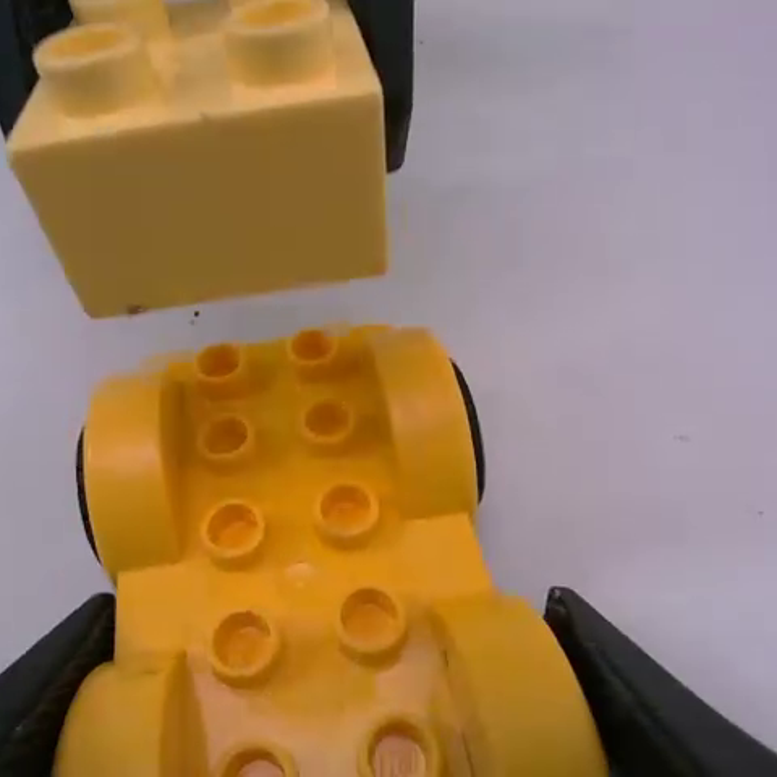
Using the gripper's own axes, the move from the fingertips to the yellow chassis at x=300, y=552 is 4 millimeters left, 16 millimeters up and 2 millimeters back.
